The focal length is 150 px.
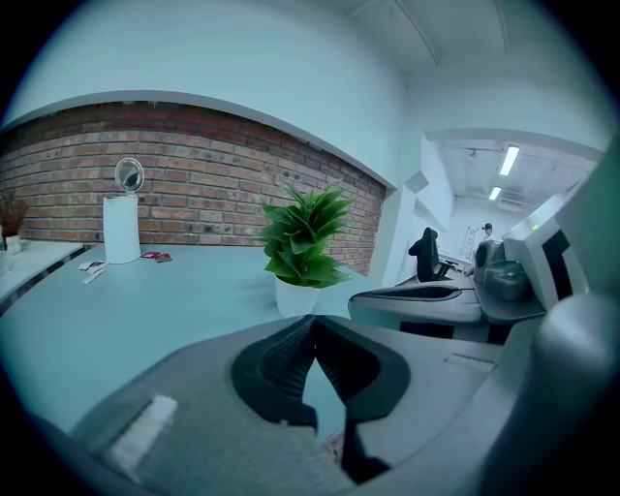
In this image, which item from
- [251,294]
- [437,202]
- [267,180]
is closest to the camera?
[251,294]

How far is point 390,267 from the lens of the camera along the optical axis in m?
1.435

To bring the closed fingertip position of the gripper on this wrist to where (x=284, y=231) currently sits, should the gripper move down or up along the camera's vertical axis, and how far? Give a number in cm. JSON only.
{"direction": "up", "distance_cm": 7.7}

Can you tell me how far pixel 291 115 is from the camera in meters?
0.561

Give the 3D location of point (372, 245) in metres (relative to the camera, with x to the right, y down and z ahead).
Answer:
(0.644, -0.006, 1.457)

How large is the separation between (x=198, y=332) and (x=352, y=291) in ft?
1.405

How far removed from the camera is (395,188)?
1.256 m

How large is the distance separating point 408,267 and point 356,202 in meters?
1.980

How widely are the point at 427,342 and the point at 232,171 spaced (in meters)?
0.815

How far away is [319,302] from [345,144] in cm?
90.5

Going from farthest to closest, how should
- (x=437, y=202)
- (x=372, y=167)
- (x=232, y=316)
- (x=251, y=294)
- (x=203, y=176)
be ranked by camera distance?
(x=437, y=202)
(x=372, y=167)
(x=203, y=176)
(x=251, y=294)
(x=232, y=316)

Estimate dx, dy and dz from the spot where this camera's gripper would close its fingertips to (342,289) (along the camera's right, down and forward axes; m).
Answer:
(0.097, 0.090, 0.359)

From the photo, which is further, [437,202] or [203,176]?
[437,202]

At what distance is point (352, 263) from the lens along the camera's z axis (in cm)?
133.0

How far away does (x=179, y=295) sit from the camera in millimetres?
259

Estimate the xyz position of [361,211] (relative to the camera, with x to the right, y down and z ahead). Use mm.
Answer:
(447, -303, 1222)

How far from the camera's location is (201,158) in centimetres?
51.0

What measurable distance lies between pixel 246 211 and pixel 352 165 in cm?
85.7

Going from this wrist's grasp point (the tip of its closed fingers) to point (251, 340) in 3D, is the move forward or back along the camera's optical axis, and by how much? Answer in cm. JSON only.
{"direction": "back", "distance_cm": 4.3}

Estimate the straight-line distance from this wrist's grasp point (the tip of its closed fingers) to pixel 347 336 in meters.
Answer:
0.039

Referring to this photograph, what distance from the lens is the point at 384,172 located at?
1.076 metres

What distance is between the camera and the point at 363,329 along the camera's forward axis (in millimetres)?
78

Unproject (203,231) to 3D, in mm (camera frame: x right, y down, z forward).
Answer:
(-509, -72, 606)

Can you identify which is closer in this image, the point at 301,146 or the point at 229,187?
the point at 229,187

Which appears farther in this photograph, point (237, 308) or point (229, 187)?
point (229, 187)

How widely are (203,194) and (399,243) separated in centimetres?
168.6

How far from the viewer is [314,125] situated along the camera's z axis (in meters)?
0.642
